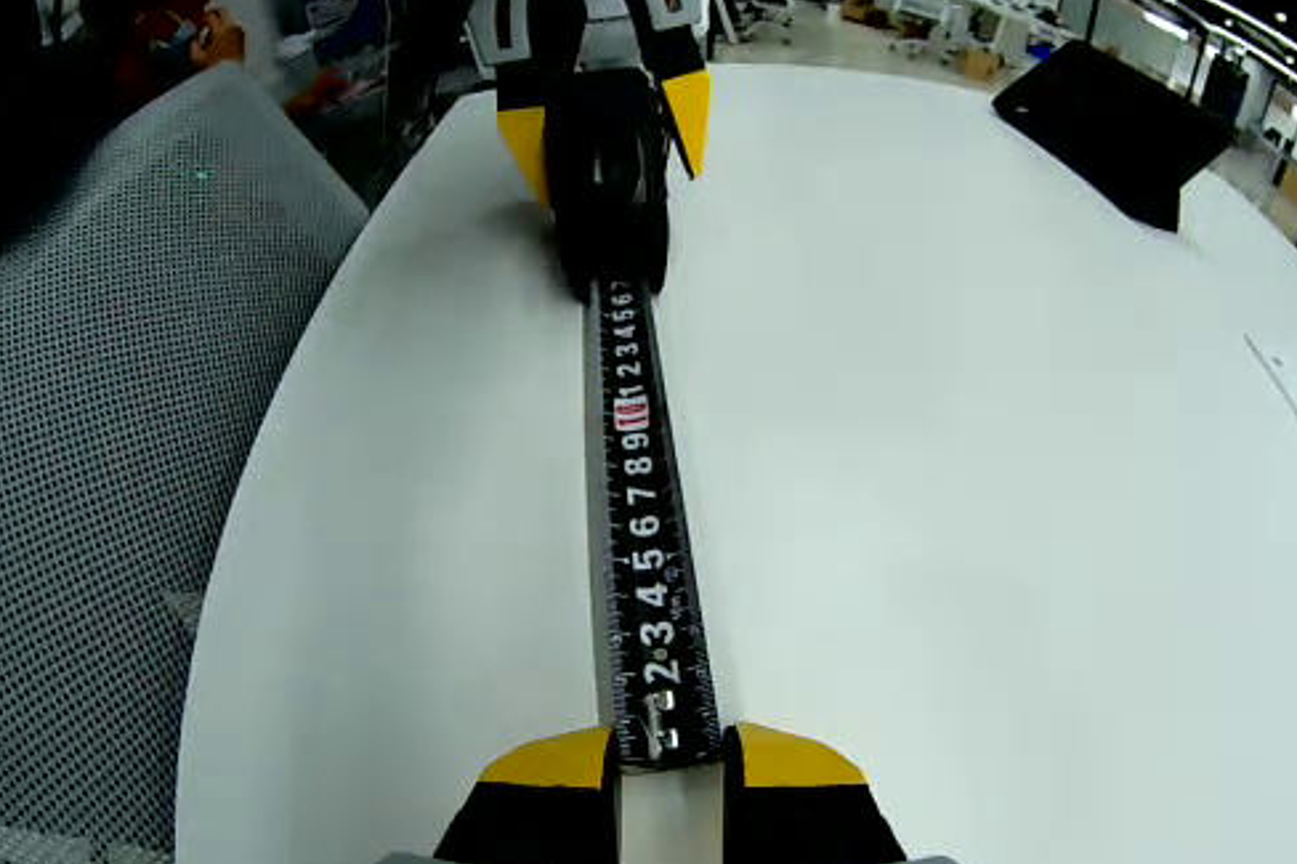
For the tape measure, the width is 2.5 cm.
